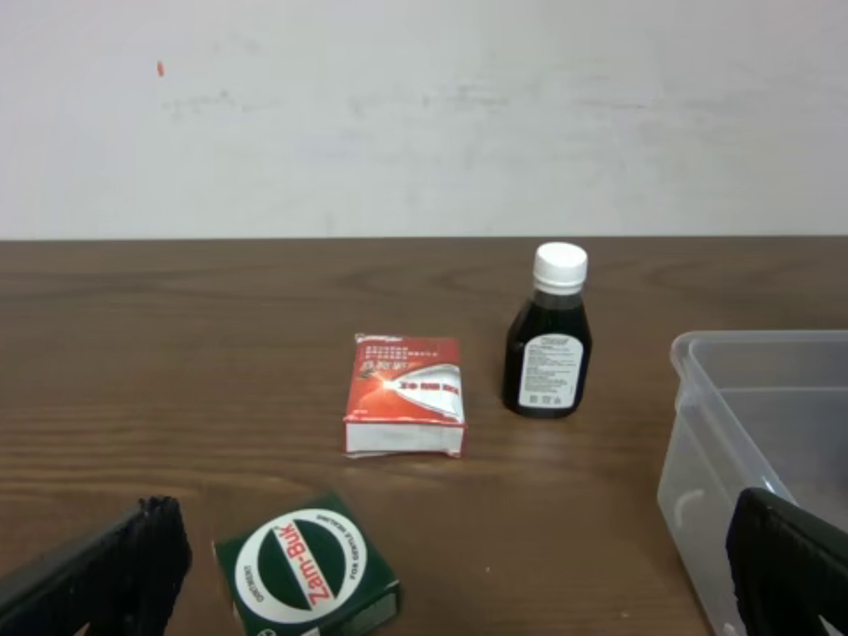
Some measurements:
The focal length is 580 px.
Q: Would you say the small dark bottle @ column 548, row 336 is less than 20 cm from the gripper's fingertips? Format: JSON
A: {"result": false}
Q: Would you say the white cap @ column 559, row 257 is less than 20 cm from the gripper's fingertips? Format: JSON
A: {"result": false}
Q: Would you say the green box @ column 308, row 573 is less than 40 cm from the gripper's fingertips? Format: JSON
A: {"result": true}
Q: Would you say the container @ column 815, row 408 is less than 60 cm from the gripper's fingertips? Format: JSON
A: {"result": true}
